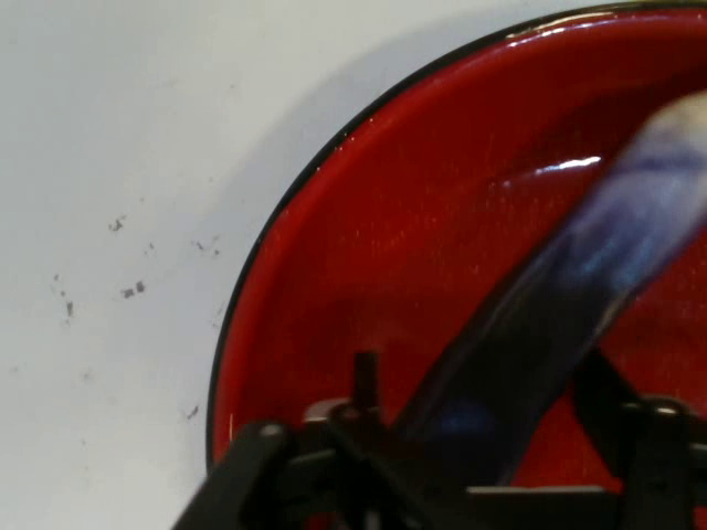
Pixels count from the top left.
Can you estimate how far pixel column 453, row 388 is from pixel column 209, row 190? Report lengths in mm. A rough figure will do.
111 millimeters
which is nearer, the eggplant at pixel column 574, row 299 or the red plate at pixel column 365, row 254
Going with the eggplant.
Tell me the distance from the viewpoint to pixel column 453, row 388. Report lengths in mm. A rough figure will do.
The camera is 183 millimeters from pixel column 453, row 388.
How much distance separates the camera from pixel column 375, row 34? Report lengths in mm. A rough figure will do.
The depth is 225 millimeters.
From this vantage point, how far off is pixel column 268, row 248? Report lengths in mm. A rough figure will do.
Somewhere near 193 millimeters.
